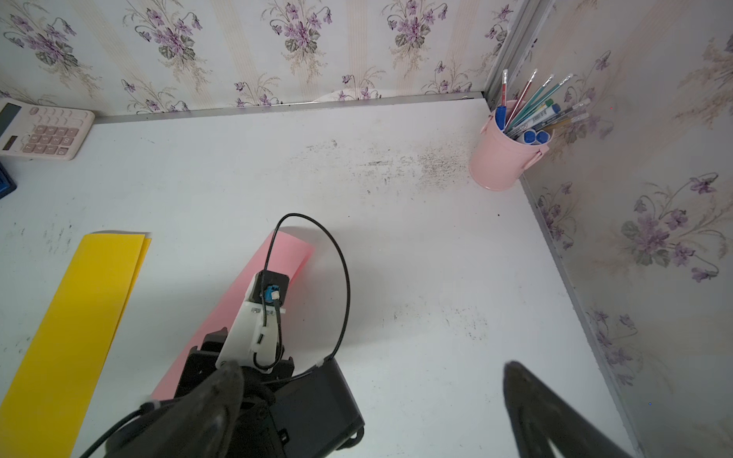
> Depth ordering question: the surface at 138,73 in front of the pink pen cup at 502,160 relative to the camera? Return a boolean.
False
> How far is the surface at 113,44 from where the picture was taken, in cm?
Approximately 48.6 cm.
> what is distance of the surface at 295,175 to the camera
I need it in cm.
Approximately 50.4 cm.
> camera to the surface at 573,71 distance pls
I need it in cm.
Approximately 43.0 cm.
